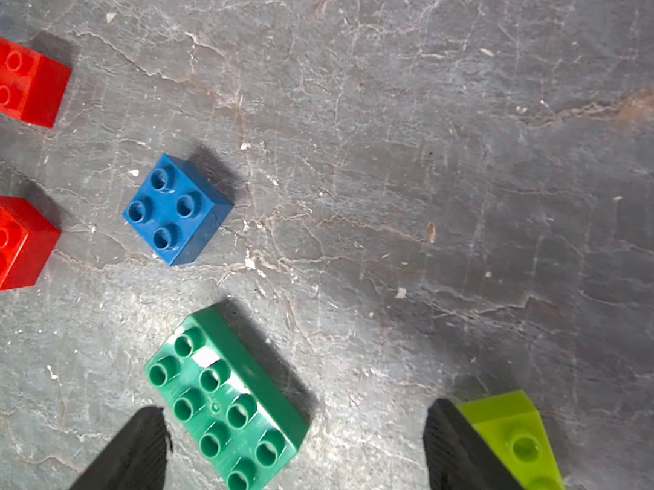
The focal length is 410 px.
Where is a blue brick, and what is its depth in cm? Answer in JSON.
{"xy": [176, 210], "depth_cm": 16.4}
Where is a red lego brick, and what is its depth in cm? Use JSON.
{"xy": [7, 245], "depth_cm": 19.3}
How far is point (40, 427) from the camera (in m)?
0.20
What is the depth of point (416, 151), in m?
0.16
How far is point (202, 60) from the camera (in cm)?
19.0
